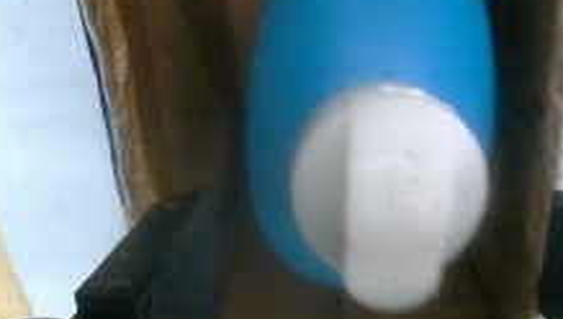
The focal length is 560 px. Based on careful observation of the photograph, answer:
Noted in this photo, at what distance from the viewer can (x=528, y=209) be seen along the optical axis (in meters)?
0.115

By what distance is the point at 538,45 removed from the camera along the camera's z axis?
0.386ft

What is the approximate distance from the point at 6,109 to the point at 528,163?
269 mm

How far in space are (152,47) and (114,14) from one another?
0.024m

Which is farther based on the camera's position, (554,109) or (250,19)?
(250,19)

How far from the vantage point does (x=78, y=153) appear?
30.8cm

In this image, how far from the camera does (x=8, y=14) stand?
28.8cm

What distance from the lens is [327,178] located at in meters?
0.083

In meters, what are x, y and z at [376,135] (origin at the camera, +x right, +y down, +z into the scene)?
(0.015, -0.004, 0.087)

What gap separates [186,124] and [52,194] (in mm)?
181

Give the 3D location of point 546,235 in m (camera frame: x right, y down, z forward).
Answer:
(0.049, 0.014, 0.099)

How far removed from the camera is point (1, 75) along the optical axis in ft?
0.979

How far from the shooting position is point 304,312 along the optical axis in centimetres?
15.7

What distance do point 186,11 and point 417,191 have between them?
0.121 m

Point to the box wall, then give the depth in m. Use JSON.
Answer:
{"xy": [155, 75], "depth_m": 0.143}

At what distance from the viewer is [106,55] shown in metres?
0.119

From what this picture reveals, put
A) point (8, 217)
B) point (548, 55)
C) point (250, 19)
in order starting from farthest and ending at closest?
point (8, 217) > point (250, 19) > point (548, 55)

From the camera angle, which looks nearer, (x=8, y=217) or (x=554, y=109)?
(x=554, y=109)

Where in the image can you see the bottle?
(374, 50)
